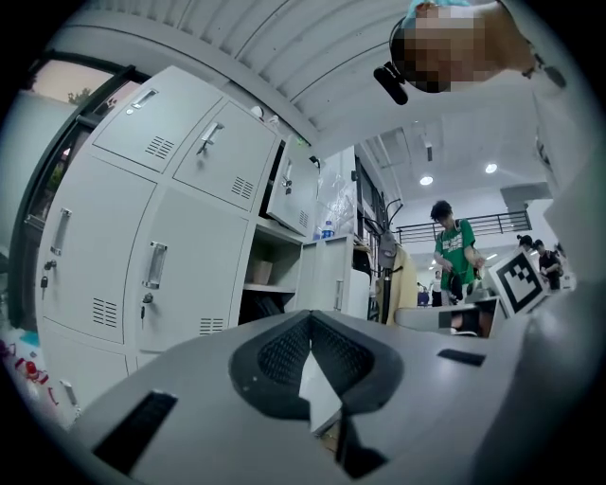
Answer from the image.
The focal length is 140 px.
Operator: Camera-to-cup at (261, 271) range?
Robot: 56.6 centimeters
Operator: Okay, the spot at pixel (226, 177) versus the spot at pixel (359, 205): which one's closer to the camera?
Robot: the spot at pixel (226, 177)
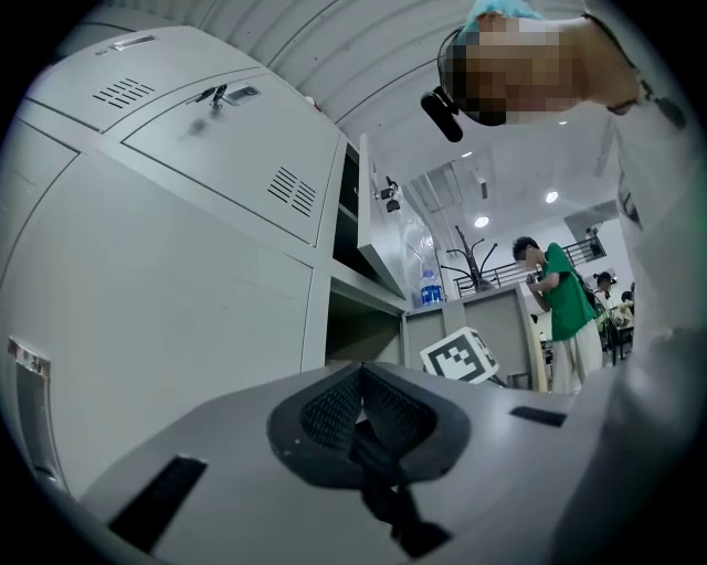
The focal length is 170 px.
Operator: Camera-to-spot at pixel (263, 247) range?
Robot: 15.4 centimeters
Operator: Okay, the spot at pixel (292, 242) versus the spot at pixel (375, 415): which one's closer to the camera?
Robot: the spot at pixel (375, 415)
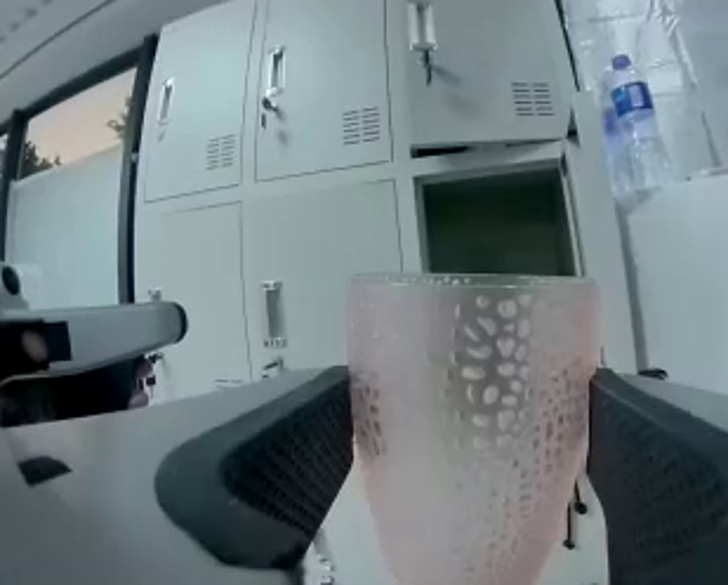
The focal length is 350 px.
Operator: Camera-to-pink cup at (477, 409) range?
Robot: 7.5 centimeters
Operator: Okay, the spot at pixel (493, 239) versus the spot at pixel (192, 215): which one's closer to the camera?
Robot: the spot at pixel (192, 215)
